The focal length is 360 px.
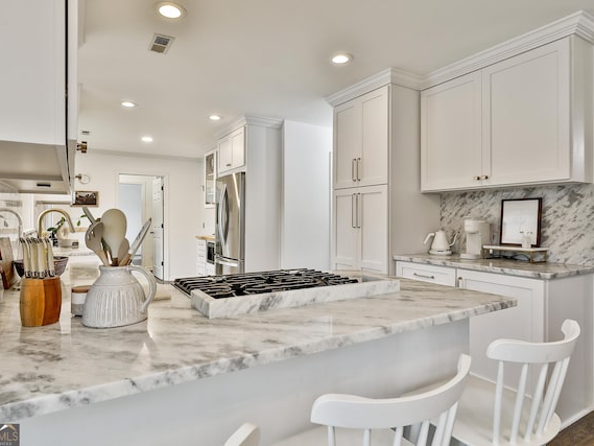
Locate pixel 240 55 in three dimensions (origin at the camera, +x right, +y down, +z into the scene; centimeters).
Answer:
(-40, -118, 255)

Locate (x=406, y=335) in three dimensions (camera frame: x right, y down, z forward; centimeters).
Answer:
(37, 38, 125)

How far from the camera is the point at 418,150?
305cm

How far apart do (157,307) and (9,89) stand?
2.23 ft

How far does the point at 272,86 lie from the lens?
310cm

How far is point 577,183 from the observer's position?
7.51 feet

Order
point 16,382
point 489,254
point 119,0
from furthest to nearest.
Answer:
point 489,254, point 119,0, point 16,382

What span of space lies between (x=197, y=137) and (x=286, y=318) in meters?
4.45

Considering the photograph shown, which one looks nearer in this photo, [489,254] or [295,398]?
[295,398]

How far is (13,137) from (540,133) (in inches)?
103

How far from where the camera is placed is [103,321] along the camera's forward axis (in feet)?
2.92

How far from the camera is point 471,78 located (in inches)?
105

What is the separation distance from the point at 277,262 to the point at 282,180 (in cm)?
95

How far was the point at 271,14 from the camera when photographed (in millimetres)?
2038

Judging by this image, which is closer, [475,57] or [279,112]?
[475,57]

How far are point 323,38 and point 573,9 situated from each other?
1370 millimetres

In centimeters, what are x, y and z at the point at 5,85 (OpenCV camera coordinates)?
(-54, -26, 66)

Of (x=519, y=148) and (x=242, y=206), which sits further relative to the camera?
(x=242, y=206)

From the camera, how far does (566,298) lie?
210cm

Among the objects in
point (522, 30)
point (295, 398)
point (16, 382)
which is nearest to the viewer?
point (16, 382)

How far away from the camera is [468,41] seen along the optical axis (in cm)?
238

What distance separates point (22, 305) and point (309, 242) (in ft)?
11.2

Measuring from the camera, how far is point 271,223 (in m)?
4.20
